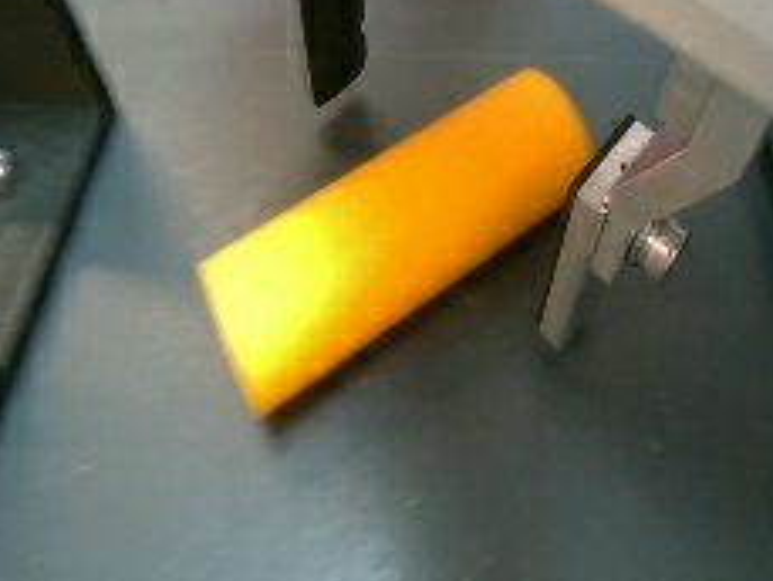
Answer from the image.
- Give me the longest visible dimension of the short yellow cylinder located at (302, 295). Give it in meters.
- 0.098 meters
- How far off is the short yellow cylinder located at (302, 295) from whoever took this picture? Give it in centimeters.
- 11.8 centimeters
